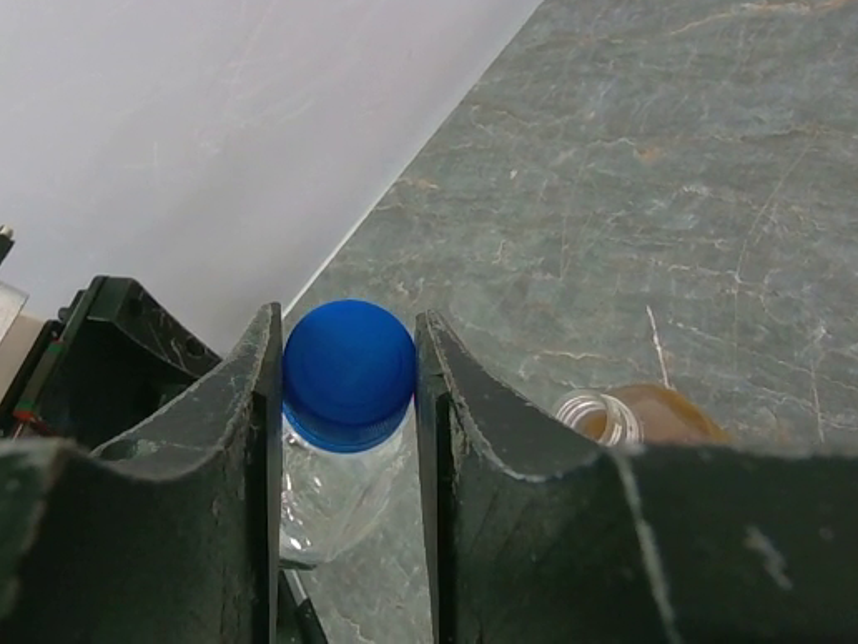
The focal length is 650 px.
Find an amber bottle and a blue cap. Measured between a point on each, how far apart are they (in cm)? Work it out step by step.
Amber bottle: at (641, 411), depth ≈ 23.9 cm
Blue cap: at (350, 351), depth ≈ 13.6 cm
Difference across the image ≈ 11.2 cm
Depth difference = 23.9 - 13.6 = 10.3 cm
Distance = √(difference across the image² + depth difference²) = √(11.2² + 10.3²) = 15.2 cm
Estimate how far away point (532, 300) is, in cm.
50.9
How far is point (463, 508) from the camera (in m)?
0.092
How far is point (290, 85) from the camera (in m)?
0.714
